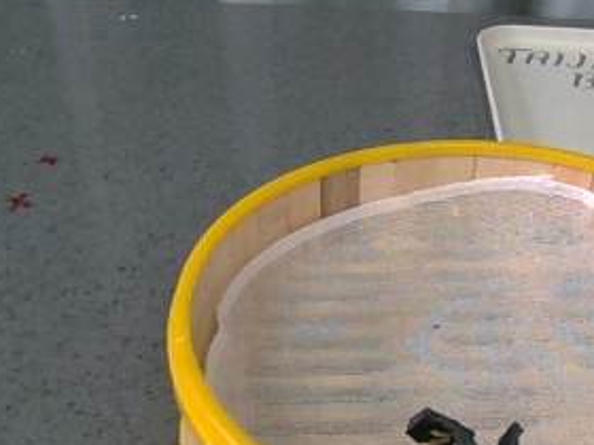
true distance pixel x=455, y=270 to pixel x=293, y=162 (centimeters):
17.3
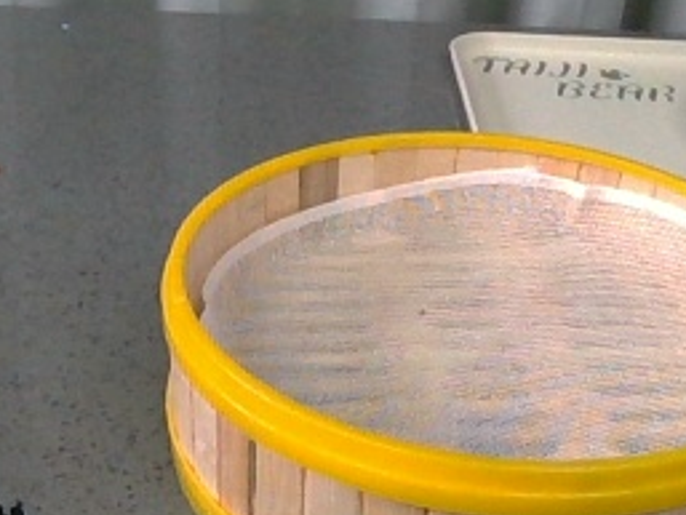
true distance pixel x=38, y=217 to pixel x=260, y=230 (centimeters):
15.4
